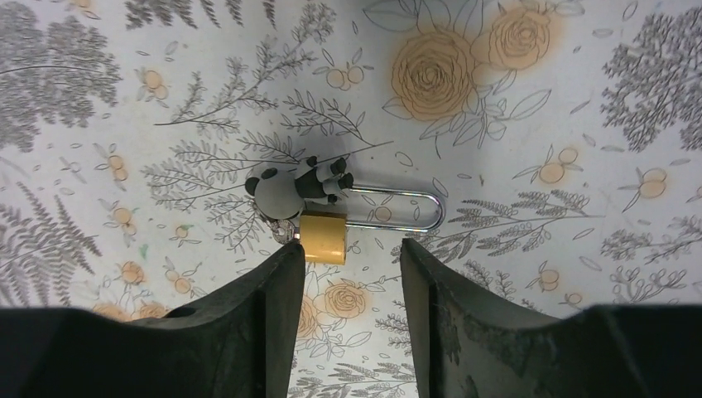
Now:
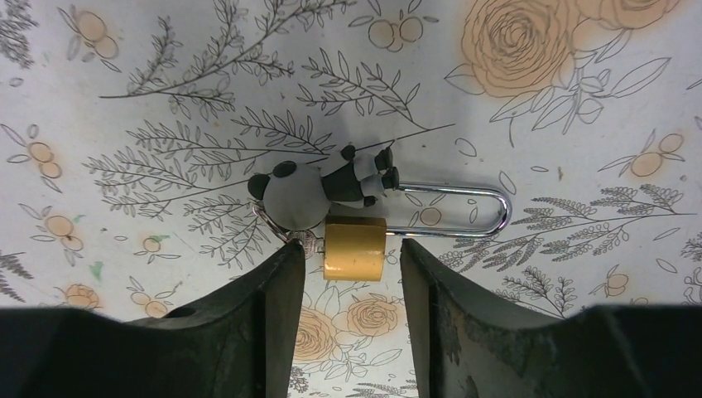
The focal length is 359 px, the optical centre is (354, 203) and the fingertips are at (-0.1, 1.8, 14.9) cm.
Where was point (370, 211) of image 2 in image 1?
[335, 208]
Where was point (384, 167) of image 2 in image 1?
[337, 171]
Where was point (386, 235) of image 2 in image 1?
[347, 227]
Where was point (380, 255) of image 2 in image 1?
[344, 244]
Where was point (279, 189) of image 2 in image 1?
[264, 187]
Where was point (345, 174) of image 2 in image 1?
[310, 177]
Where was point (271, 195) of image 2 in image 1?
[259, 192]
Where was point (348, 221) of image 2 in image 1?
[316, 214]
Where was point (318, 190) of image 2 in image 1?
[292, 189]
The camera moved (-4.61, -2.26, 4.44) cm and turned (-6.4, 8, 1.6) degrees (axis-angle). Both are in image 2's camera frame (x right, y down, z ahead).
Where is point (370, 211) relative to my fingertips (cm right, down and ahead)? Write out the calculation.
Same point in image 1: (335, 208)
Lens distortion: small
Without the rotation = (335, 208) rotated by (6.4, -8, -1.6) degrees = (283, 169)
Shift in x = 283 - 370 = -87 px
Pixels from centre = 283 - 354 = -71 px
Depth = (focal length * move right - pixels from centre * move ahead) / shift = (359 * (-4.61) - (-71) * 4.44) / (-87) = (-1654.99 - (-315.24)) / (-87) = -1339.75 / (-87) = 15.4 cm
Right of the camera = (x - centre x) * depth / focal length = (370 - 354) * 15.4 / 359 = 0.7 cm
Down from the camera = (y - centre y) * depth / focal length = (211 - 203) * 15.4 / 359 = 0.3 cm
From the fingertips = (right, down, depth) - fingertips = (0.7, 0.3, 15.4) - (-0.1, 1.8, 14.9) = (0.8, -1.5, 0.5) cm
Between the fingers? maybe
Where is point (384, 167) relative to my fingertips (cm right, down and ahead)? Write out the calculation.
Same point in image 1: (337, 171)
Lens distortion: small
Without the rotation = (337, 171) rotated by (6.4, -8, -1.6) degrees = (284, 130)
Shift in x = 284 - 384 = -100 px
Pixels from centre = 284 - 354 = -70 px
Depth = (focal length * move right - pixels from centre * move ahead) / shift = (359 * (-4.61) - (-70) * 4.44) / (-100) = (-1654.99 - (-310.8)) / (-100) = -1344.19 / (-100) = 13.4 cm
Right of the camera = (x - centre x) * depth / focal length = (384 - 354) * 13.4 / 359 = 1.1 cm
Down from the camera = (y - centre y) * depth / focal length = (167 - 203) * 13.4 / 359 = -1.3 cm
From the fingertips = (right, down, depth) - fingertips = (1.1, -1.3, 13.4) - (-0.1, 1.8, 14.9) = (1.2, -3.1, -1.5) cm
Between the fingers? no
